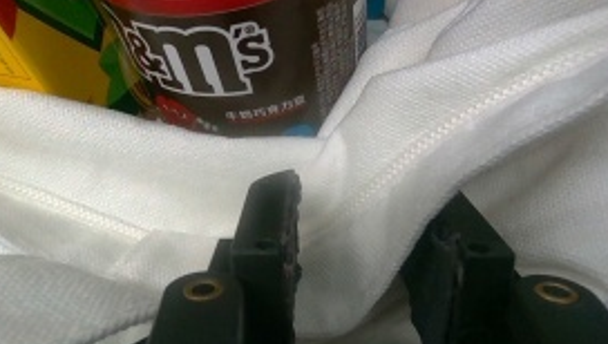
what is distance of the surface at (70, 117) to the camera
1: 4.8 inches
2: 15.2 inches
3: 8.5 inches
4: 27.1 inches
1
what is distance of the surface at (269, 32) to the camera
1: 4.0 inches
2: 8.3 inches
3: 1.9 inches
1
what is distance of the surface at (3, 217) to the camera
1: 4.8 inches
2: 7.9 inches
1
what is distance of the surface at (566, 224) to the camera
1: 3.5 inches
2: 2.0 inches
1
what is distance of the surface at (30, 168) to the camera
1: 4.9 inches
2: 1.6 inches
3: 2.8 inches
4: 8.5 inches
1
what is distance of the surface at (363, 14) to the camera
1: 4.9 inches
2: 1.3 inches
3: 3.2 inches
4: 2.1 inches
1
